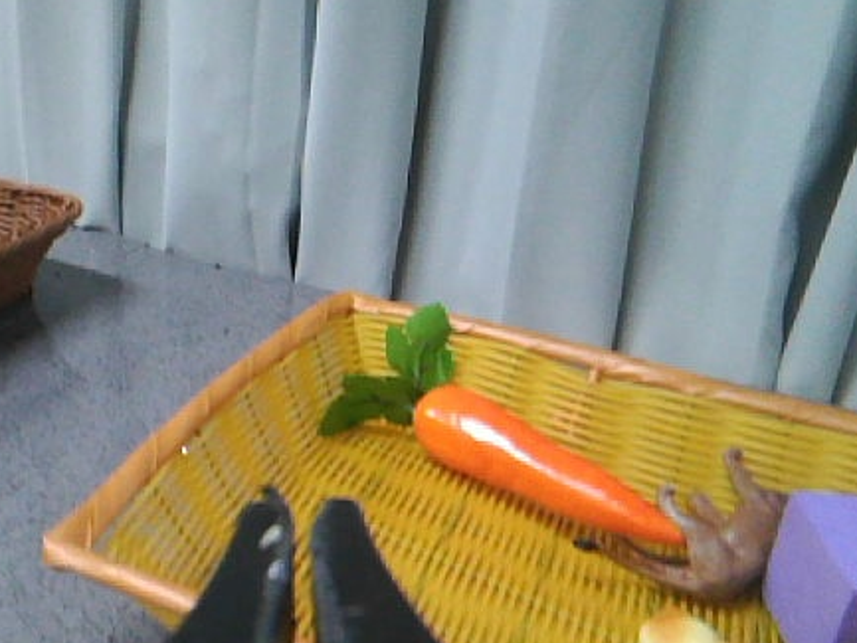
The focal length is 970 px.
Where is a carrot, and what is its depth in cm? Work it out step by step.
Position in the image: (523, 463)
Opposite edges: (418, 403), (659, 545)
Size in pixels = sqrt((659 - 418)^2 + (545 - 403)^2) = 280 px
Actual size: about 13.2 cm
Depth = focal length * actual size / size in pixels = 970 * 13.2 / 280 = 45.7 cm
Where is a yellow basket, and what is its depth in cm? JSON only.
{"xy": [380, 481], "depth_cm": 49.8}
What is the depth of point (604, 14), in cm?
61.0
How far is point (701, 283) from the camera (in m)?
0.663
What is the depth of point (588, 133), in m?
0.643
